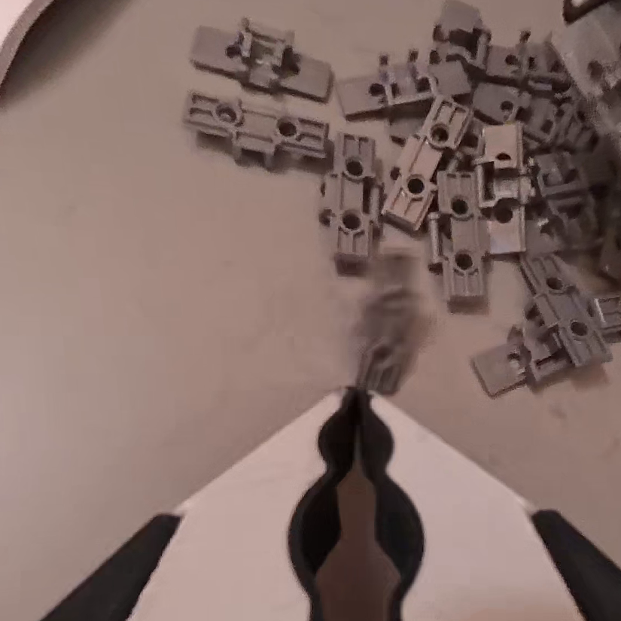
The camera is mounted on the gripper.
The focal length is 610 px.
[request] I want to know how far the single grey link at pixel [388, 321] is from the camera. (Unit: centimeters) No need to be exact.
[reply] 17 centimeters
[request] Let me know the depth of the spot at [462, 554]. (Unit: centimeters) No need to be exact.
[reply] 8 centimeters
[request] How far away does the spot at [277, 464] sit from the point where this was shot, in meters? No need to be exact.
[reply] 0.10 meters
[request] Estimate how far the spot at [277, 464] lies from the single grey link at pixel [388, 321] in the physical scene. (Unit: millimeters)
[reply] 76 millimeters
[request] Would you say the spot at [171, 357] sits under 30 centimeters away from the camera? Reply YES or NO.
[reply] YES
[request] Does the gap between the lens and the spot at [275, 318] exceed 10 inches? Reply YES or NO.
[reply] NO
